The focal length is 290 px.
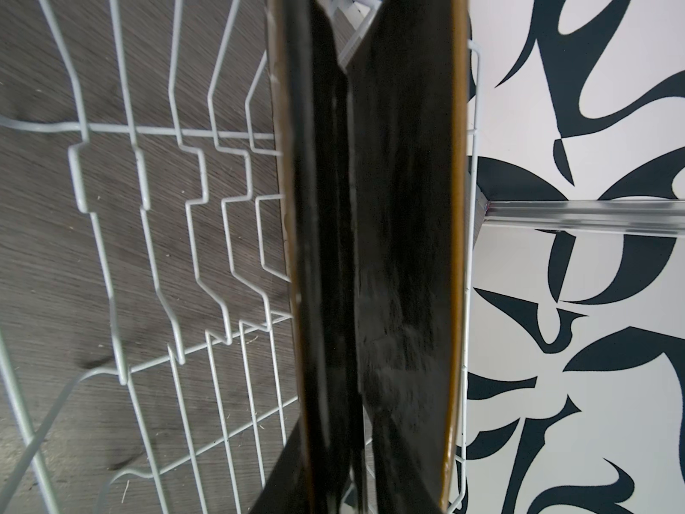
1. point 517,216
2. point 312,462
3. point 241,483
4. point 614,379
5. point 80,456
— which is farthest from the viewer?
point 517,216

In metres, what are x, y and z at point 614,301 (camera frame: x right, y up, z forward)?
(0.385, -0.059, 0.400)

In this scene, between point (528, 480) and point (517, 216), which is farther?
point (517, 216)

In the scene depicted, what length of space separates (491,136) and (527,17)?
0.157 metres

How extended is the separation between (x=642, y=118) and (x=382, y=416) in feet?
1.379

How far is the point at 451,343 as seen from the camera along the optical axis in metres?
0.090

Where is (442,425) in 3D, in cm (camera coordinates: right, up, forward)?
(3.4, -5.3, 9.6)

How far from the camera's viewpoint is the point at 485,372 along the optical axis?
481 mm

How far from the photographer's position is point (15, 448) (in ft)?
0.603

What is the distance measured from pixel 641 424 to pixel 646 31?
0.393 m

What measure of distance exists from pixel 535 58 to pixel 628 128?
0.452ft

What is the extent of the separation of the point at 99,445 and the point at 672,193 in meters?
0.658

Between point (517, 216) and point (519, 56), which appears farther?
point (517, 216)

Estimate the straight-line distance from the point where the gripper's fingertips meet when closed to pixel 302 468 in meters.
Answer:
0.033

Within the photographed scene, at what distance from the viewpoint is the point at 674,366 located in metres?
0.339

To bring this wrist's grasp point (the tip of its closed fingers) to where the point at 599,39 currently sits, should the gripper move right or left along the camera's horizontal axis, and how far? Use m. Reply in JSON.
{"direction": "right", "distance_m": 0.233}

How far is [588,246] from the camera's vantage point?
446 millimetres

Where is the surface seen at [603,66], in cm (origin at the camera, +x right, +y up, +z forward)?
(25.3, 17.2, 27.7)

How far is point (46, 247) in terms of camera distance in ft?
0.595

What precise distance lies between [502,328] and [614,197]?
0.243m

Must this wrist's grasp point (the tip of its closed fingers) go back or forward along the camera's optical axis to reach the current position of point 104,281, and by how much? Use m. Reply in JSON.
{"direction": "forward", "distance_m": 0.107}

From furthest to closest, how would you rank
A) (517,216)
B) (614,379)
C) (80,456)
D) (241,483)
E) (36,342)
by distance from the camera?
(517,216) → (614,379) → (241,483) → (80,456) → (36,342)

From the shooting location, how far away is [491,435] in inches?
17.32

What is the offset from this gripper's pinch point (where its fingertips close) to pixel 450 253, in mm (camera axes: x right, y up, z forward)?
(33, 52, -6)

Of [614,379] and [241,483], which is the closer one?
[241,483]

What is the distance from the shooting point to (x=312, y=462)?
0.062 metres

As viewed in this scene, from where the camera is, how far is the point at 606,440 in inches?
13.94
